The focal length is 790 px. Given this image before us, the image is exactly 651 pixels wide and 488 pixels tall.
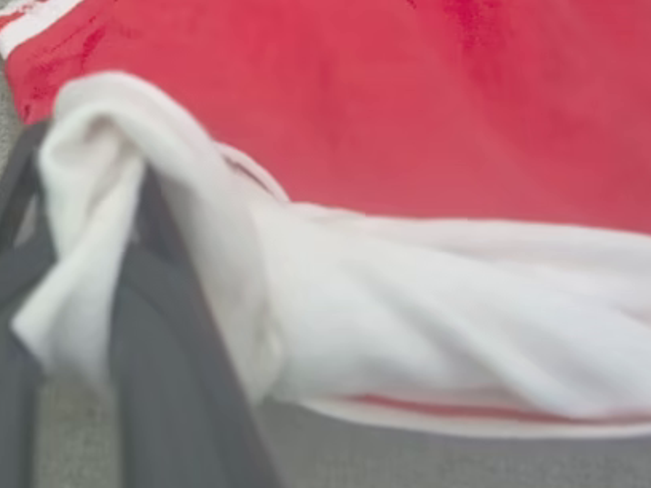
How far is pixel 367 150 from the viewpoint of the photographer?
20.7 centimetres

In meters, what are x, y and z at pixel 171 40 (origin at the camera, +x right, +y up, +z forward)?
(-0.039, 0.052, 0.197)

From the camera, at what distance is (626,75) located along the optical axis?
11.13 inches

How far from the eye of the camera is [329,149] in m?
0.204

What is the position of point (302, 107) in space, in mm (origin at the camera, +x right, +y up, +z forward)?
(-6, 35, 206)

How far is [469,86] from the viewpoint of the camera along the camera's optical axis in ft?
0.796

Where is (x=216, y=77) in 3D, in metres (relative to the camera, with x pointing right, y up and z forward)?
(-0.027, 0.042, 0.198)

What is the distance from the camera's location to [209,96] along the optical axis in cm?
19.4

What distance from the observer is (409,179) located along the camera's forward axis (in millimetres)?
209

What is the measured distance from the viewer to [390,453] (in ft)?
0.667

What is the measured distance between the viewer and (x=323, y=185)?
0.197m

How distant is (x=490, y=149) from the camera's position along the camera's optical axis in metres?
0.231
